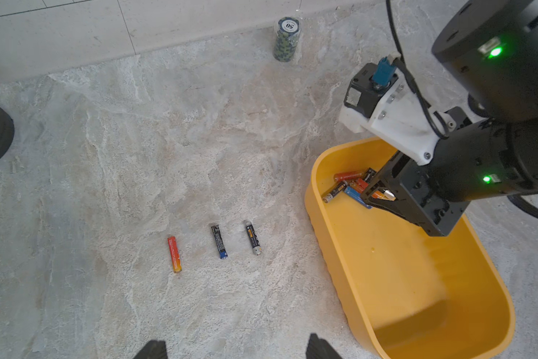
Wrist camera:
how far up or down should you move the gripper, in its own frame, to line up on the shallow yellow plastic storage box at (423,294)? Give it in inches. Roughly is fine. 6 down
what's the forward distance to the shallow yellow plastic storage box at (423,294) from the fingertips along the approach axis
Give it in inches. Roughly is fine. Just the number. 7
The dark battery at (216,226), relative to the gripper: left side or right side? left
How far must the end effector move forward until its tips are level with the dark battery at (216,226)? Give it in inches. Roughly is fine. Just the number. 8
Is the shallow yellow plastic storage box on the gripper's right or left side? right
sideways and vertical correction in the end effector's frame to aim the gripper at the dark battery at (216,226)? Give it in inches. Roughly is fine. 1 left / 3 down
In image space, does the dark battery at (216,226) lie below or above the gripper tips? above
